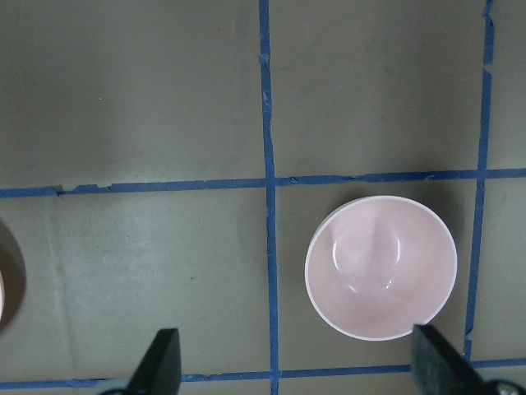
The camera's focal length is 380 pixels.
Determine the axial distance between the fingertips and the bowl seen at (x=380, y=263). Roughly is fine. Looks like 28 centimeters.
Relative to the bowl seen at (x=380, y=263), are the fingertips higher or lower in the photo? In the photo, the fingertips appear lower than the bowl seen at (x=380, y=263).
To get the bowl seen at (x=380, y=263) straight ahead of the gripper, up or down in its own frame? It's down in the gripper's frame.
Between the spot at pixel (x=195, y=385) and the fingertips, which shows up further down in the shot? The spot at pixel (x=195, y=385) is further down in the shot.
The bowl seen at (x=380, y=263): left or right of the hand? Right, no doubt.
